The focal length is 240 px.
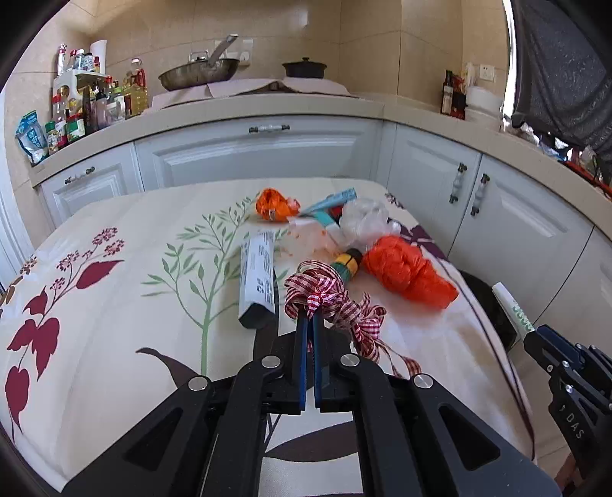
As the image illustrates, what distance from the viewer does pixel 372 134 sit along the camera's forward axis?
0.727 metres

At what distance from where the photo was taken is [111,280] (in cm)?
20.1

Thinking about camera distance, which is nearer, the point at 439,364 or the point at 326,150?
the point at 439,364

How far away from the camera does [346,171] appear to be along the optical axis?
0.787 m

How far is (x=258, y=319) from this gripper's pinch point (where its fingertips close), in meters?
0.056

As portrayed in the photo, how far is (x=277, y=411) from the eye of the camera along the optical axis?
0.065 metres

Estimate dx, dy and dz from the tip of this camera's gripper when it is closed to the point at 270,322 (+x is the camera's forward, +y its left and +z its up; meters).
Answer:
(0.052, 0.031, -0.018)

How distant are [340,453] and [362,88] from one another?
1227mm

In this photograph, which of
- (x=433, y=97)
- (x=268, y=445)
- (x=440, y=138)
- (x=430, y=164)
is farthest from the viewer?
(x=433, y=97)

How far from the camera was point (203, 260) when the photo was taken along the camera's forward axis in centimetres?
23.9

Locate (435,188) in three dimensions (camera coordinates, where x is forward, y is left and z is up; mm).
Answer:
(608, -375, 204)

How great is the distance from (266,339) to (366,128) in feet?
2.527

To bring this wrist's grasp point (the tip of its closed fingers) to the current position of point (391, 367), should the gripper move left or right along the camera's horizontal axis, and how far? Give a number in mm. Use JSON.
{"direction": "right", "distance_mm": 60}

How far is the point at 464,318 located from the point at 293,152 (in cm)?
64.8

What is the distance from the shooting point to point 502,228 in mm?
429

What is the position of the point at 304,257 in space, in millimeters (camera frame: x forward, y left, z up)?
(237, 5, 0)

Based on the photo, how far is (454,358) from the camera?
0.500ft

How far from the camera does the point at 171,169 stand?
547 millimetres

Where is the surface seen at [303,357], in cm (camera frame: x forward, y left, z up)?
(8.1, 0.2, -3.7)

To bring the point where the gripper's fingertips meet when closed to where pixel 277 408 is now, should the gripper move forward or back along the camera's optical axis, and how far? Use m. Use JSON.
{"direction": "back", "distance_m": 0.066}

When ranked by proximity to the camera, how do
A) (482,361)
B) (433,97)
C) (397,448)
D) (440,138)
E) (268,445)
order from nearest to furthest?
(397,448), (268,445), (482,361), (440,138), (433,97)

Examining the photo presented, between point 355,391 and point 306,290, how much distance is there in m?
0.060

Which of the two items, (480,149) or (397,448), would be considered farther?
(480,149)

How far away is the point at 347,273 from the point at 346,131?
0.650 metres

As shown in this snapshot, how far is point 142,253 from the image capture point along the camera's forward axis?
0.246 meters

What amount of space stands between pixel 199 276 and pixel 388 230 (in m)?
0.196

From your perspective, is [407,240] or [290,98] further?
[290,98]
